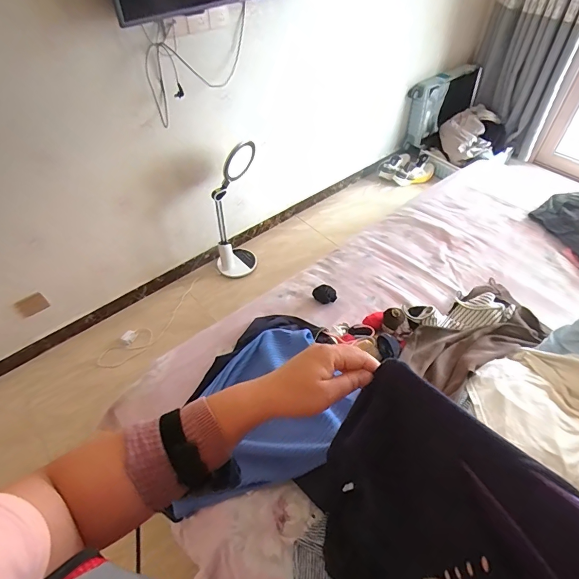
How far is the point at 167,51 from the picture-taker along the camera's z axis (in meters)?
1.196

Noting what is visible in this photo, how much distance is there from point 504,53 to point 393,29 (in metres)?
0.706

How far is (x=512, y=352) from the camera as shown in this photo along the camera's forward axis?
93.9 centimetres

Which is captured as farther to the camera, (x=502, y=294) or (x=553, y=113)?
(x=553, y=113)

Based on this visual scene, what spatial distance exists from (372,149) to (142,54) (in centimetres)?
147.7

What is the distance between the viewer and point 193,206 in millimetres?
1622

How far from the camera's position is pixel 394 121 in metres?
2.237

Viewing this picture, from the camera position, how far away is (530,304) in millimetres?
1152

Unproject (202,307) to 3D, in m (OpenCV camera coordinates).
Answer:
(-0.403, 0.082, 1.780)

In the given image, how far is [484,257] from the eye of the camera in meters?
1.273

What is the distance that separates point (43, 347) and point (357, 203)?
1.746 metres

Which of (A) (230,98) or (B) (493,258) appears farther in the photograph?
(A) (230,98)

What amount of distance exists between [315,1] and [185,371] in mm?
1459

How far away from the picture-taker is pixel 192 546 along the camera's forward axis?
81.4 cm

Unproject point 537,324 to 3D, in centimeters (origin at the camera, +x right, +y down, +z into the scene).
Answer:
(67.5, 9.5, 104.1)

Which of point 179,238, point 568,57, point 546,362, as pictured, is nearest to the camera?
point 546,362

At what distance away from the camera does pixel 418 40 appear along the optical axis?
6.359 feet

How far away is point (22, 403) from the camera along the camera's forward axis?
1.513 m

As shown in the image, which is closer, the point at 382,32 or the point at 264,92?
the point at 264,92

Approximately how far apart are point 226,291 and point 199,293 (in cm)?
12.3

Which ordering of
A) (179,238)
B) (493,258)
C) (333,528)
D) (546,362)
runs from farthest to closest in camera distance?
(179,238) > (493,258) > (546,362) > (333,528)

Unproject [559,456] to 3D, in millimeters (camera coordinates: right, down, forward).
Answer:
(492, 303, 696)

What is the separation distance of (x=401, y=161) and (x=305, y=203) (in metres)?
0.643
